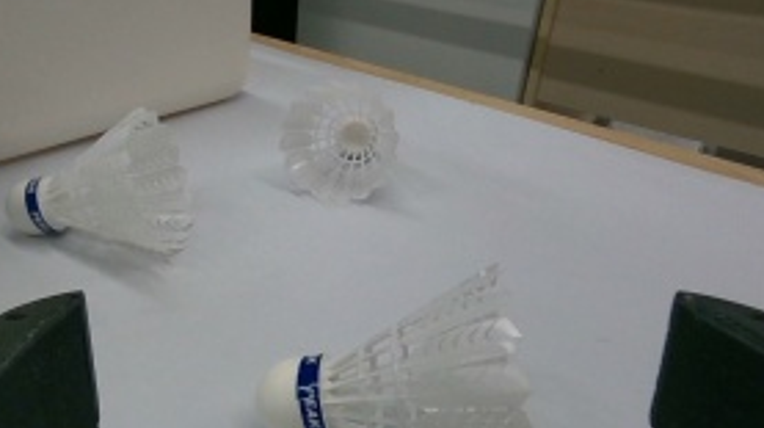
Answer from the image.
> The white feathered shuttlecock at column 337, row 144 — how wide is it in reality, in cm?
6.3 cm
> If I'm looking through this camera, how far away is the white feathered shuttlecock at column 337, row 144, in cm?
31.9 cm
